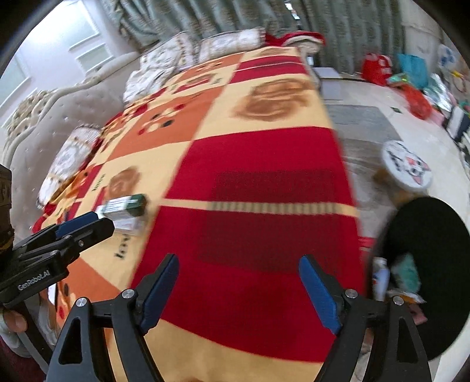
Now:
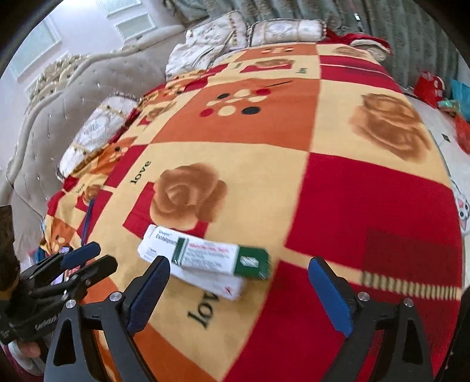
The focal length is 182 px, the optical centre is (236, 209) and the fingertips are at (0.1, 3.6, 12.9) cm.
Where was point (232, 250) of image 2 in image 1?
[126, 198]
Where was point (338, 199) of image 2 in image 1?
[201, 162]
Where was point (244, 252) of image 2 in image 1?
[132, 198]
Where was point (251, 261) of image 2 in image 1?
[133, 200]
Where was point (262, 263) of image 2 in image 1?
[138, 200]
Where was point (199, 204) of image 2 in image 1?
[126, 189]
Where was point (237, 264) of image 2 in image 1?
[127, 204]
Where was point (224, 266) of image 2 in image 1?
[120, 207]
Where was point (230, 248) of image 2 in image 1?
[125, 198]
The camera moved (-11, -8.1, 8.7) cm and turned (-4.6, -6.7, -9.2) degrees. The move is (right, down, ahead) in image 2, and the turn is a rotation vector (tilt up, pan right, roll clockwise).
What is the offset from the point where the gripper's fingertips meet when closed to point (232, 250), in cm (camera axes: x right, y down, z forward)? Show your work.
Same point in image 1: (126, 198)
Lens distortion: large, but it mostly cancels out here
With the camera's turn undone = (126, 198) rotated by (4.6, 6.7, 9.2) degrees = (156, 169)
Parallax in y = 169 − 250 = -81 px
Pixels from centre = 169 − 209 = -40 px
Depth = (focal length × move down − pixels from centre × move ahead) ÷ parallax = (182 × (-8.1) − (-40) × 8.7) ÷ (-81) = (-1474.2 − (-348)) ÷ (-81) = -1126.2 ÷ (-81) = 13.9 cm
Right of the camera = (x − centre x) × depth ÷ focal length = (232 − 236) × 13.9 ÷ 182 = -0.3 cm
Down from the camera = (y − centre y) × depth ÷ focal length = (250 − 209) × 13.9 ÷ 182 = 3.1 cm
From the fingertips = (right, down, depth) − fingertips = (-0.3, 3.1, 13.9) − (0.1, 3.6, 12.9) = (-0.4, -0.5, 1.0) cm
Would closing now pinch that exact spot? maybe
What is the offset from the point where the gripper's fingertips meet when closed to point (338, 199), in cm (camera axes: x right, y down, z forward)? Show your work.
Same point in image 1: (201, 162)
Lens distortion: too large to triangulate
Estimated depth ≈ 16.1 cm
Right of the camera ≈ 10.2 cm
Down from the camera ≈ -1.0 cm
From the fingertips = (right, down, depth) − fingertips = (10.2, -1.0, 16.1) − (0.1, 3.6, 12.9) = (10.1, -4.6, 3.2) cm
Would closing now pinch that exact spot? no
